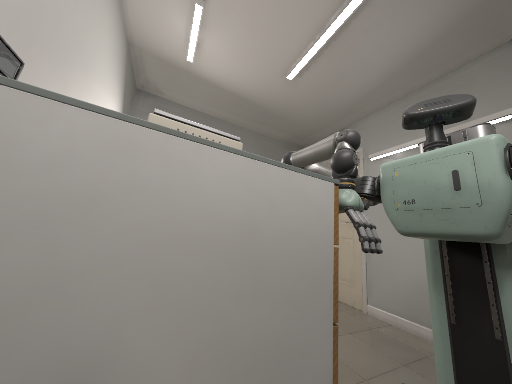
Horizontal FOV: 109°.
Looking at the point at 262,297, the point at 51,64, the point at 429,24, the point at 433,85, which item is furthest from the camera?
the point at 433,85

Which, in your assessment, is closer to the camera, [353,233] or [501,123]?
[501,123]

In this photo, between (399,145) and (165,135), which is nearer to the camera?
(165,135)

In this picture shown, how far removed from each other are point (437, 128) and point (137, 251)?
2.991 ft

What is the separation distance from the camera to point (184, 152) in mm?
298

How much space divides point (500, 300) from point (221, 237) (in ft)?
2.713

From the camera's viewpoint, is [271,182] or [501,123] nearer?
[271,182]

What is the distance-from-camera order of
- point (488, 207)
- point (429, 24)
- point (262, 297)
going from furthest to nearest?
point (429, 24) → point (488, 207) → point (262, 297)

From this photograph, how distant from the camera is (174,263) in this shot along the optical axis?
10.54 inches

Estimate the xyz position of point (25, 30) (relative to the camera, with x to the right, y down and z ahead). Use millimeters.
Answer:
(-949, -665, 755)

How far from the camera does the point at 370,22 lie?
1484 millimetres

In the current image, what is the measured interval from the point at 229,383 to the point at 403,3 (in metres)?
2.283

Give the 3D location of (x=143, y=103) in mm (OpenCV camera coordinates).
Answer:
(-1532, -1205, 2499)

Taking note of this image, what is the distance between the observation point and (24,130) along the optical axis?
0.218m

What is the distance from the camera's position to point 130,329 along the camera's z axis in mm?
234

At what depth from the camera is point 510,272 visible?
0.522 m

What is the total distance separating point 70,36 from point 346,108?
2679mm

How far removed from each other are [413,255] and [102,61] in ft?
10.538

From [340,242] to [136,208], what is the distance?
2.750m

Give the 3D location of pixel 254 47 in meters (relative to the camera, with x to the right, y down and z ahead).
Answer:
(-0.015, -1.402, 1.781)

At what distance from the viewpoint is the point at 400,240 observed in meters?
1.919

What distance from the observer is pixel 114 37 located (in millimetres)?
1540

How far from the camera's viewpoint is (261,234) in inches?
13.32
